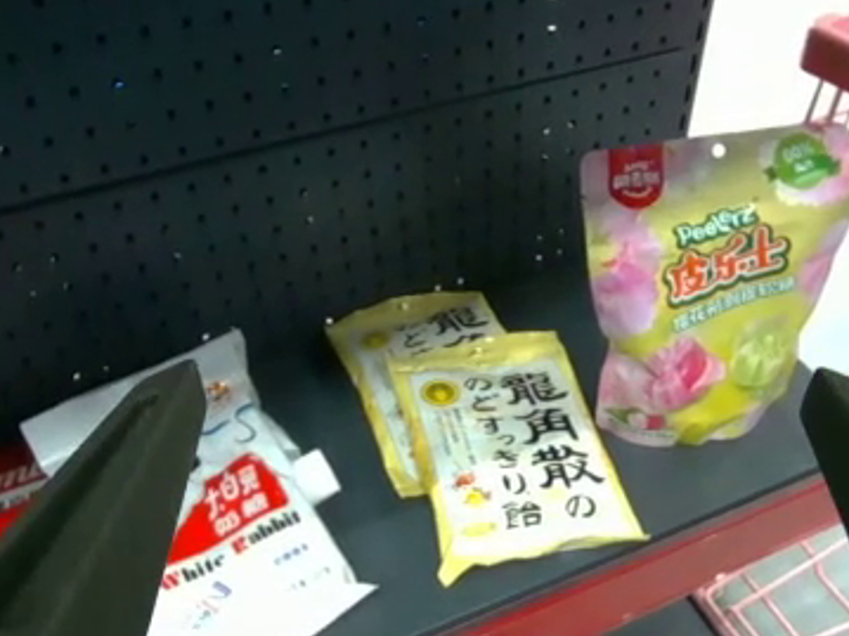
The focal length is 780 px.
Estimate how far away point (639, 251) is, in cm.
46.2
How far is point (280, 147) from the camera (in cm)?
52.5
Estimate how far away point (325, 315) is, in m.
0.626
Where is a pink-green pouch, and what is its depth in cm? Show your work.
Position in the image: (720, 287)
Opposite edges: (718, 136), (737, 436)
Size in pixels = √((737 − 718)² + (436 − 136)²) = 301 px
Actual size ≈ 20.3 cm
Distance from the camera = focal length × actual size / size in pixels = 780 × 20.3 / 301 = 52.6 cm
